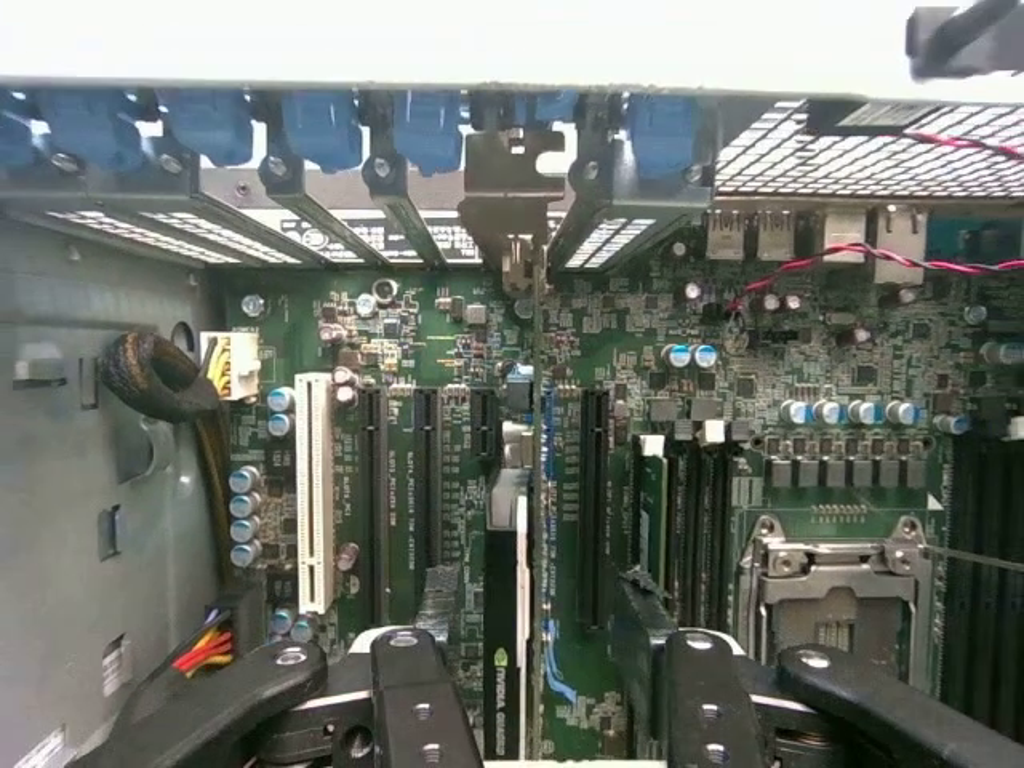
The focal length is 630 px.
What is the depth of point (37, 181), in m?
0.122
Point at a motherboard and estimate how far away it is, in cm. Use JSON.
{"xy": [471, 460], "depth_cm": 23.6}
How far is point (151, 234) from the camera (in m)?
0.162
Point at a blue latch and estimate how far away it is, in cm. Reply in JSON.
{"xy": [208, 119], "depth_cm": 10.9}
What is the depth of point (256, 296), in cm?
23.0
